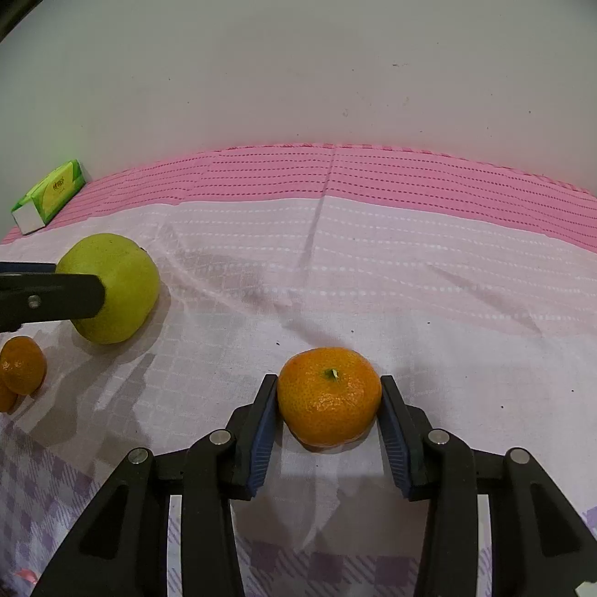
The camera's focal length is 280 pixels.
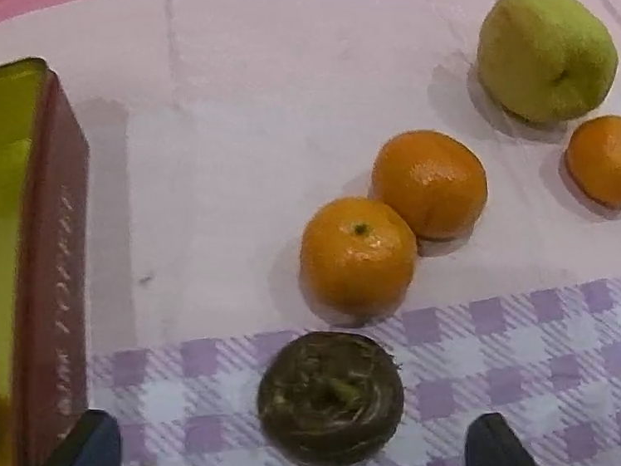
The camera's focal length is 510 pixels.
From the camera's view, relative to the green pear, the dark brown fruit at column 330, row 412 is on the left.
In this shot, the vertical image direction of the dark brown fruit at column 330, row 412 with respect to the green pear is down.
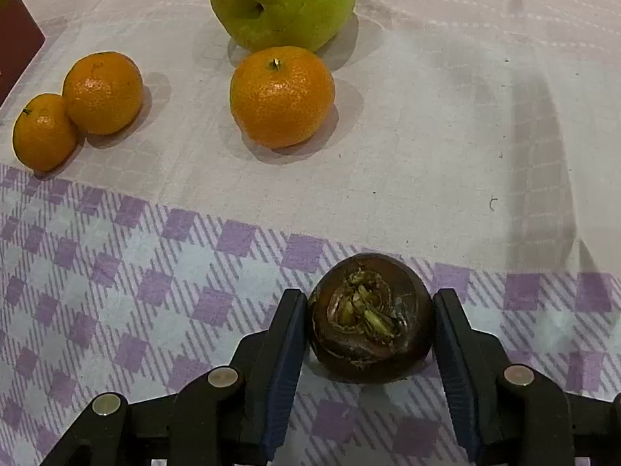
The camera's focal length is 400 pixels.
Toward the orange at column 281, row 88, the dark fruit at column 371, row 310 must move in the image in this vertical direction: up.
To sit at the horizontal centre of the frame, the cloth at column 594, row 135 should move left.
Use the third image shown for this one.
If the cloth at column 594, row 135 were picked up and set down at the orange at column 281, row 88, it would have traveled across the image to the left.
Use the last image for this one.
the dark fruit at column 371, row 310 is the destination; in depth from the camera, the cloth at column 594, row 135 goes closer
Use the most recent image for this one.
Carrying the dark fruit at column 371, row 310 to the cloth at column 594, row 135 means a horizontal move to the right in the frame.
